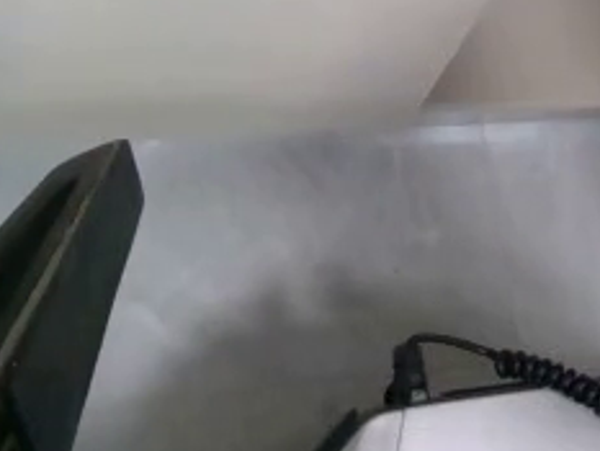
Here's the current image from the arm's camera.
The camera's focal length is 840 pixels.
1. Looking at this photo, what's the depth of the surface at <552, 277>? Give it in inches. Just the number.
35.4
2. Which has more distance from the camera: the surface at <346, 150> or the surface at <160, 47>?
surface at <346, 150>
3. From the camera, how far is the surface at <377, 277>? Give it in inches. Just the number.
34.1
